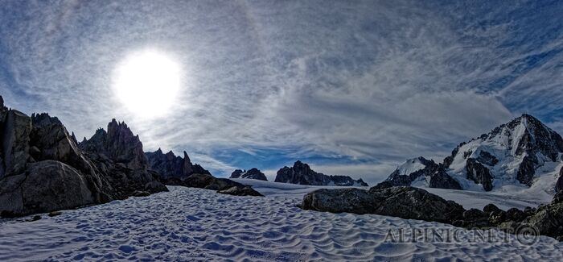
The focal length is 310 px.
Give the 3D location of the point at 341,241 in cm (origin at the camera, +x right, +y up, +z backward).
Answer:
(226, -416, -1154)

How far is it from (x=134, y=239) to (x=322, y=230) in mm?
7171

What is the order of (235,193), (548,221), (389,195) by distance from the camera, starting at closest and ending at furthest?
1. (548,221)
2. (389,195)
3. (235,193)

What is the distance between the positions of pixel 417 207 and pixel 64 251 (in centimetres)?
1600

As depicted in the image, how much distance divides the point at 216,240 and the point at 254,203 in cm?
688

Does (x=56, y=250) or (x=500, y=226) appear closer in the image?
(x=56, y=250)

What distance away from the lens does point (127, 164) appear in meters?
62.4

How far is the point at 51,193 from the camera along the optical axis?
17.1m

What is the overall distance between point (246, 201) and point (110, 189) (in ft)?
36.1

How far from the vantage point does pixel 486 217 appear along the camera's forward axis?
16.9m

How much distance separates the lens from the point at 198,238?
1145 cm

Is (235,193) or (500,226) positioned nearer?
(500,226)

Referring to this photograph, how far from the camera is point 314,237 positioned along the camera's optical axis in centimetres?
1186

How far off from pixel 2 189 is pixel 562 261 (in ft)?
83.8

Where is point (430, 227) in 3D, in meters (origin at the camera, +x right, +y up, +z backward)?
(6.83, -4.42, -13.99)

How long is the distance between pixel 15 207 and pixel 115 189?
9285 millimetres

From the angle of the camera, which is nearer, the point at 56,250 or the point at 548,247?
the point at 56,250

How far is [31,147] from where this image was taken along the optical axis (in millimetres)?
20797

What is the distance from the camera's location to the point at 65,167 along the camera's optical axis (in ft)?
62.6

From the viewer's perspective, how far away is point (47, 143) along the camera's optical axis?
22.0 m

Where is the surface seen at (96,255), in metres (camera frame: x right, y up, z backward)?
(-5.66, -3.80, -9.33)

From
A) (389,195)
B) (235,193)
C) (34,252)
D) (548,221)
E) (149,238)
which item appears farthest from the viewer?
(235,193)

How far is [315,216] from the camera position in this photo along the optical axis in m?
15.1
